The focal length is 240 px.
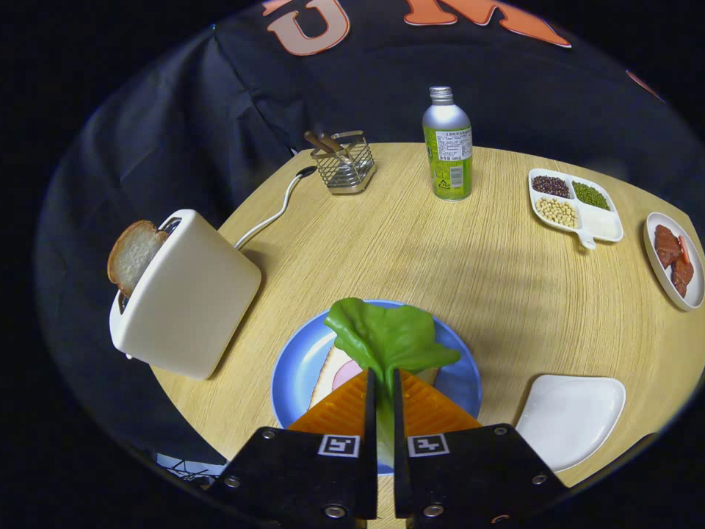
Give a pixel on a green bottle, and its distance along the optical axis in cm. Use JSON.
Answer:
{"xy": [448, 147], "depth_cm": 25.3}

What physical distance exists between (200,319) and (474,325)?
12.81 inches

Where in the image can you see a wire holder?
(345,165)

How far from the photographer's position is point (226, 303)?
292mm

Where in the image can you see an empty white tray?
[573, 419]

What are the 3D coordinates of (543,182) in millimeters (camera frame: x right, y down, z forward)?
(301, -160, 278)

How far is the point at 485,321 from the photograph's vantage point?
0.217 m

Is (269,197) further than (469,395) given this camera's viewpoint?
Yes

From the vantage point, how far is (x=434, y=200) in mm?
350

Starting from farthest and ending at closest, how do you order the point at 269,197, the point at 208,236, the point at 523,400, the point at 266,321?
1. the point at 269,197
2. the point at 266,321
3. the point at 208,236
4. the point at 523,400

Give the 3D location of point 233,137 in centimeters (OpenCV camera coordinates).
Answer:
(-49.3, -57.5, 74.0)

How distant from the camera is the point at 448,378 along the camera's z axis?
18.3cm

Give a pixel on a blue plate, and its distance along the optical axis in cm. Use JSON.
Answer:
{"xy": [290, 375], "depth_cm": 23.3}

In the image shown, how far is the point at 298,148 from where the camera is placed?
89.1cm

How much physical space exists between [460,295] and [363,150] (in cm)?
34.2

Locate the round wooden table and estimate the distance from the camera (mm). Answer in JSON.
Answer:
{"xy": [422, 242], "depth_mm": 309}

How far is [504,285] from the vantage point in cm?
23.1

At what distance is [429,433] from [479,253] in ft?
0.836

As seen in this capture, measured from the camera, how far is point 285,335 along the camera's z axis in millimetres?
293

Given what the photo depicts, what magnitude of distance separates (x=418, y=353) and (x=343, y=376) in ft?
0.315

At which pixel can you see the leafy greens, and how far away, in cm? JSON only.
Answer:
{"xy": [385, 338], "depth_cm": 15.4}

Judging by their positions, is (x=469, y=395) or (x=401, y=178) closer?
(x=469, y=395)

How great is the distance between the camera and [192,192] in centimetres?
72.7
